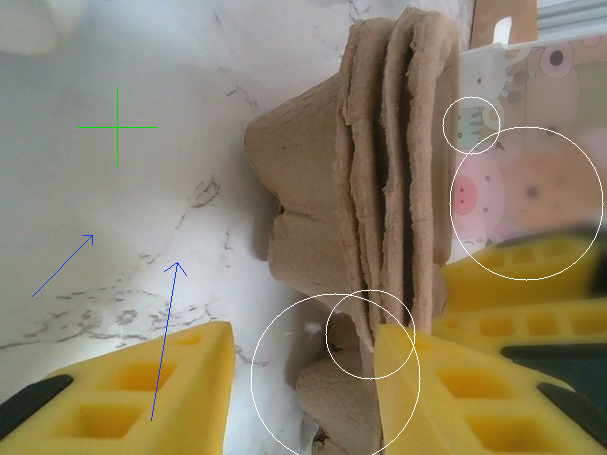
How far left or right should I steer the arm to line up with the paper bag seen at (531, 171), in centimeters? Should be 15 cm right.
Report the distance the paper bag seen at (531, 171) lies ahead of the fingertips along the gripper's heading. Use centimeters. That'd be 17 cm.
